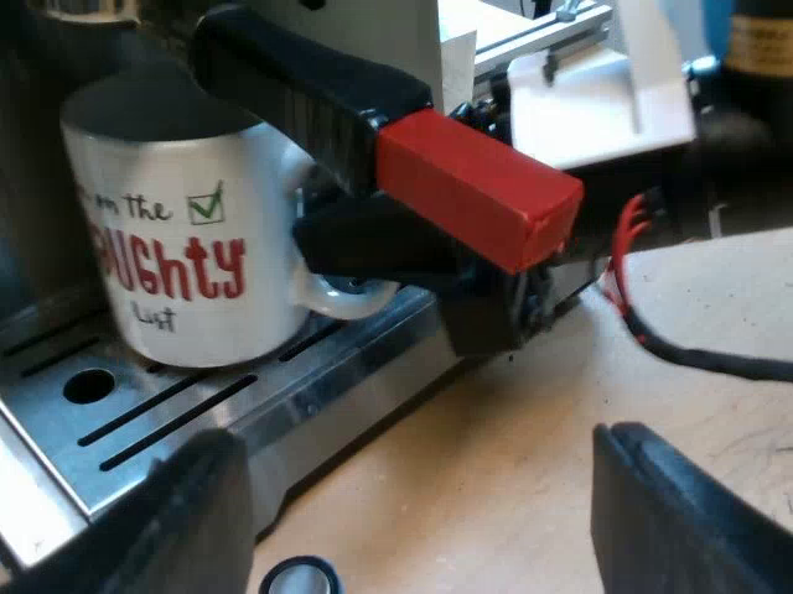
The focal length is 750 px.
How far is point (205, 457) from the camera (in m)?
0.103
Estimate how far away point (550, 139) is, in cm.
23.4
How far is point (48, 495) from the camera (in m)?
0.262
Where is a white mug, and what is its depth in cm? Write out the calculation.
Pixel: (188, 182)
Edge pixels: (96, 249), (310, 170)
Size in the image = √((310 - 96)² + (249 - 170)²) = 228 px
Real size ≈ 8.1 cm
Distance = focal length · real size / size in the image = 750 · 8.1 / 228 = 26.6 cm
